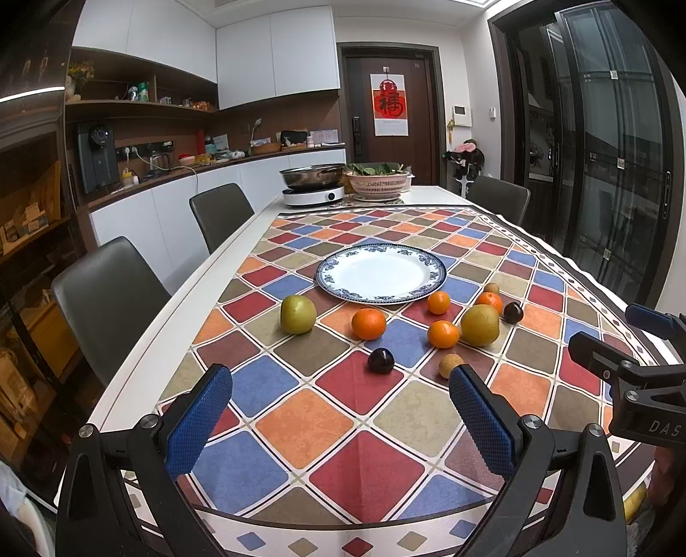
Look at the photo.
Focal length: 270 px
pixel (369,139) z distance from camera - 90 in
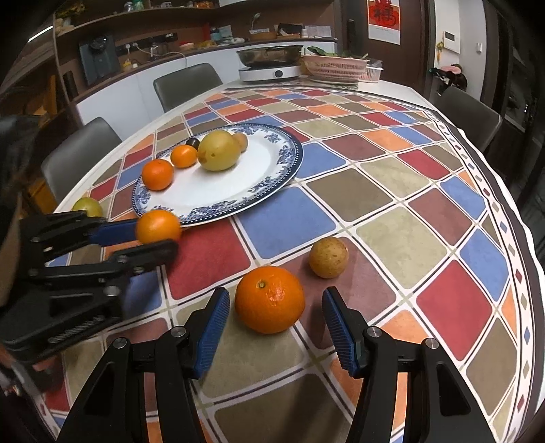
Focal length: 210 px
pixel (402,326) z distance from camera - 4 in
